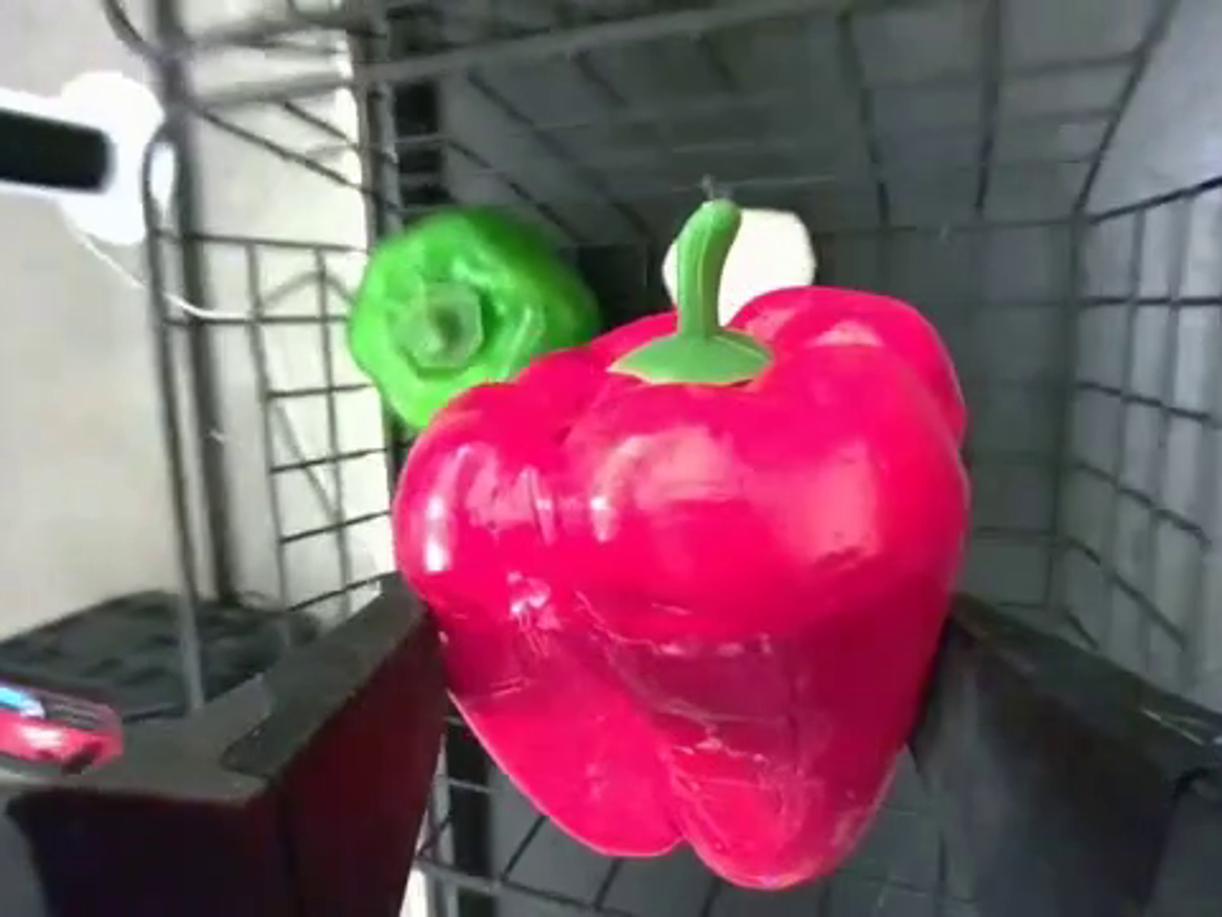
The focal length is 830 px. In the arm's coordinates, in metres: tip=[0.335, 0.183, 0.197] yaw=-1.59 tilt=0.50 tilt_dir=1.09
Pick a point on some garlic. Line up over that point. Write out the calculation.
Garlic: at (765, 243)
Going straight down, the gripper lands at: (674, 610)
Error right in the picture: about -0.030 m, after correcting for the viewing angle (in raw pixels, the point is right of the landing spot)
Error up in the picture: about 0.067 m
Picture right, in the arm's axes = (cos(yaw), sin(yaw)) = (cos(-1.59), sin(-1.59)) = (-0.019, -1.000)
Picture up, in the arm's axes = (-sin(yaw), cos(yaw)) = (1.000, -0.019)
Move = error right * picture right + error up * picture up = -0.030 * (-0.019, -1.000) + 0.067 * (1.000, -0.019) = (0.068, 0.029) m
Target = tip + move = (0.335, 0.183) + (0.068, 0.029) = (0.403, 0.212) m
Distance to move = sqrt(0.068^2 + 0.029^2) = 0.074 m
Lined up before moving (within 0.02 m)? 0.074 >= 0.02, so no
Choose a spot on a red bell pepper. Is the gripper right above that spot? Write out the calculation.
Red bell pepper: at (696, 574)
Going straight down, the gripper lands at: (674, 610)
Error right in the picture: about 0.013 m
Error up in the picture: about 0.013 m
Picture right, in the arm's axes = (cos(yaw), sin(yaw)) = (cos(-1.59), sin(-1.59)) = (-0.019, -1.000)
Picture up, in the arm's axes = (-sin(yaw), cos(yaw)) = (1.000, -0.019)
Move = error right * picture right + error up * picture up = 0.013 * (-0.019, -1.000) + 0.013 * (1.000, -0.019) = (0.013, -0.013) m
Target = tip + move = (0.335, 0.183) + (0.013, -0.013) = (0.348, 0.170) m
Distance to move = sqrt(0.013^2 + (-0.013)^2) = 0.018 m
Lined up (within 0.02 m)? 0.018 < 0.02, so yes
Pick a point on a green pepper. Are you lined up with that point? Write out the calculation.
Green pepper: at (464, 304)
Going straight down, the gripper lands at: (674, 610)
Error right in the picture: about -0.114 m
Error up in the picture: about 0.050 m
Picture right, in the arm's axes = (cos(yaw), sin(yaw)) = (cos(-1.59), sin(-1.59)) = (-0.019, -1.000)
Picture up, in the arm's axes = (-sin(yaw), cos(yaw)) = (1.000, -0.019)
Move = error right * picture right + error up * picture up = -0.114 * (-0.019, -1.000) + 0.050 * (1.000, -0.019) = (0.052, 0.113) m
Target = tip + move = (0.335, 0.183) + (0.052, 0.113) = (0.387, 0.296) m
Distance to move = sqrt(0.052^2 + 0.113^2) = 0.124 m
Lined up (within 0.02 m)? 0.124 >= 0.02, so no
